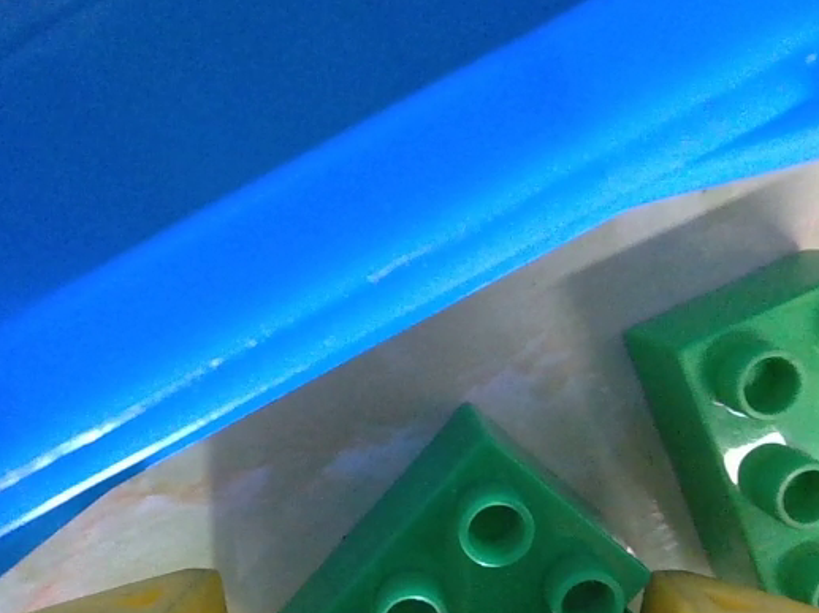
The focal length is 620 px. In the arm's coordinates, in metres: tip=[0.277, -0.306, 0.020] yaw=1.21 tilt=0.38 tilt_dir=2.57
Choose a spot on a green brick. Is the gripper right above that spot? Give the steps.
Green brick: at (457, 596)
Where the gripper would land: (431, 561)
Gap right in the image ≈ 0.002 m
Gap up in the image ≈ 0.002 m
Image right, in the arm's axes = (cos(yaw), sin(yaw)) = (cos(1.21), sin(1.21)) = (0.353, 0.936)
Image up, in the arm's axes = (-sin(yaw), cos(yaw)) = (-0.936, 0.353)
Move = gap right · image right + gap up · image up = 0.002 · (0.353, 0.936) + 0.002 · (-0.936, 0.353) = (-0.001, 0.003) m
Target = tip + move = (0.277, -0.306) + (-0.001, 0.003) = (0.276, -0.303) m
Length of the move = √((-0.001)² + 0.003²) = 0.003 m
Lined up (within 0.02 m)? 0.003 < 0.02, so yes
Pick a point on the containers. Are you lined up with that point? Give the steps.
Containers: at (395, 243)
Where the gripper would land: (431, 561)
Gap right in the image ≈ -0.006 m
Gap up in the image ≈ 0.045 m
Image right, in the arm's axes = (cos(yaw), sin(yaw)) = (cos(1.21), sin(1.21)) = (0.353, 0.936)
Image up, in the arm's axes = (-sin(yaw), cos(yaw)) = (-0.936, 0.353)
Move = gap right · image right + gap up · image up = -0.006 · (0.353, 0.936) + 0.045 · (-0.936, 0.353) = (-0.044, 0.010) m
Target = tip + move = (0.277, -0.306) + (-0.044, 0.010) = (0.233, -0.296) m
Length of the move = √((-0.044)² + 0.010²) = 0.045 m
Lined up (within 0.02 m)? 0.045 ≥ 0.02, so no
